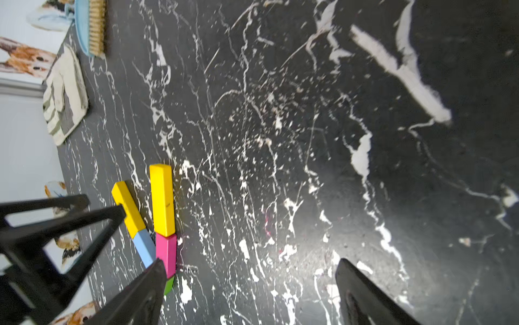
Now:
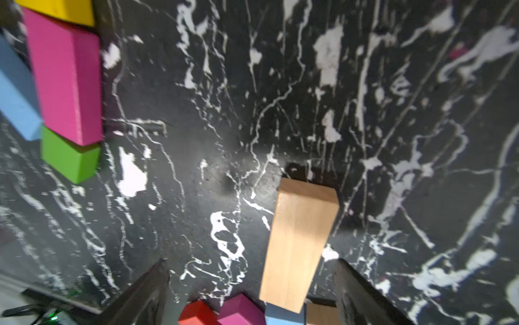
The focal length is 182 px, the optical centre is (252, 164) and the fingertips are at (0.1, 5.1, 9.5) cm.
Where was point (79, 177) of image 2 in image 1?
[165, 292]
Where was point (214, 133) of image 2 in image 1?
[215, 273]
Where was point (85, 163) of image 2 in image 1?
[168, 283]
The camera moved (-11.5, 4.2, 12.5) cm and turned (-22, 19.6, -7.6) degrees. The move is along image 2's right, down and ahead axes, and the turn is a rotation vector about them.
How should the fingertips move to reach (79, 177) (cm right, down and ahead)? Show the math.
In image 1: (165, 292)
Lens distortion: small, but non-square pixels can throw off triangulation
Depth by eye ≈ 13.1 cm
Right of the camera = (x - centre x) · depth / focal length = (79 - 252) · 13.1 / 182 = -12.5 cm
Down from the camera = (y - centre y) · depth / focal length = (177 - 164) · 13.1 / 182 = 0.9 cm
From the fingertips = (right, down, depth) - fingertips = (-12.5, 0.9, 13.1) - (0.1, 5.1, 9.5) = (-12.6, -4.2, 3.6) cm
Between the fingers? no
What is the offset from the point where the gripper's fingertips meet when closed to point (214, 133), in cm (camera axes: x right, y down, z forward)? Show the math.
In image 1: (215, 273)
Lens distortion: small
Without the rotation = (215, 273) rotated by (22, -19.6, 7.6) degrees = (142, 191)
Shift in x = 142 - 214 = -72 px
Pixels from centre = 142 - 252 = -110 px
Depth = (focal length · move right - pixels from centre · move ahead) / shift = (182 · (-11.5) - (-110) · 12.5) / (-72) = (-2093 - (-1375)) / (-72) = -718 / (-72) = 10.0 cm
Right of the camera = (x - centre x) · depth / focal length = (214 - 252) · 10.0 / 182 = -2.1 cm
Down from the camera = (y - centre y) · depth / focal length = (133 - 164) · 10.0 / 182 = -1.7 cm
From the fingertips = (right, down, depth) - fingertips = (-2.1, -1.7, 10.0) - (0.1, 5.1, 9.5) = (-2.2, -6.8, 0.5) cm
Between the fingers? no
